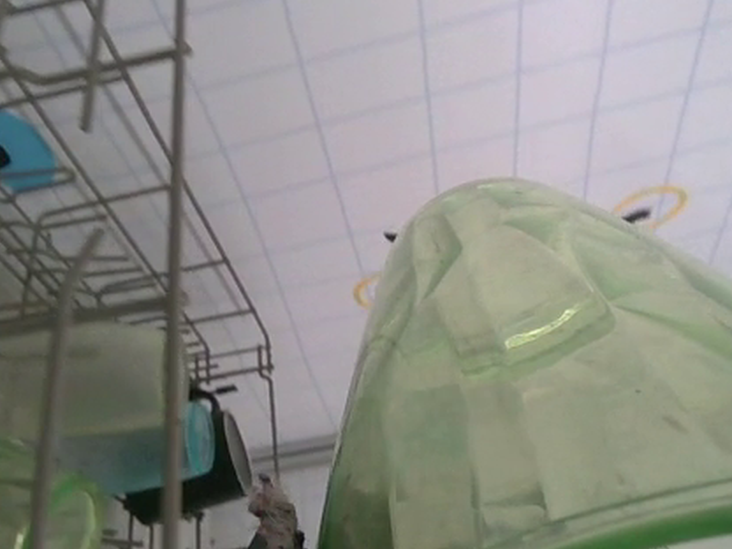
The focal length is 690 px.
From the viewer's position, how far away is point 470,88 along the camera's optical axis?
1.890ft

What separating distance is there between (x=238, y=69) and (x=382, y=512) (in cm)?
48.8

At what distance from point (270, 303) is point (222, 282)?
0.07 meters

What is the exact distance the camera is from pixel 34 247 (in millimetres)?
578

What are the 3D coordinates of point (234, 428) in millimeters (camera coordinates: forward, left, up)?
(627, 122, -143)

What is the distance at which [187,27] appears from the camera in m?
0.49

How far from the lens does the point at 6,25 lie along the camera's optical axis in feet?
1.51

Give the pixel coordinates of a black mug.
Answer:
(203,474)

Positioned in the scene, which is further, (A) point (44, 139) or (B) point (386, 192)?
(B) point (386, 192)

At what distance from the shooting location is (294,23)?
0.50 metres

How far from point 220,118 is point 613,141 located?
354 mm

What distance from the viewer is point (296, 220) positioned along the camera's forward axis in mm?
662

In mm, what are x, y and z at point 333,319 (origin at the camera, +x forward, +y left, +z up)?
(800, 39, -52)

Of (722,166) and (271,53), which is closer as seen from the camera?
(271,53)

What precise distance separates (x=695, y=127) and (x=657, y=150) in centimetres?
3.6

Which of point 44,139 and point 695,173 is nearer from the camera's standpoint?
point 44,139

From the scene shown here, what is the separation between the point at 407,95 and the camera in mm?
569

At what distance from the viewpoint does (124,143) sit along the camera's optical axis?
555 mm
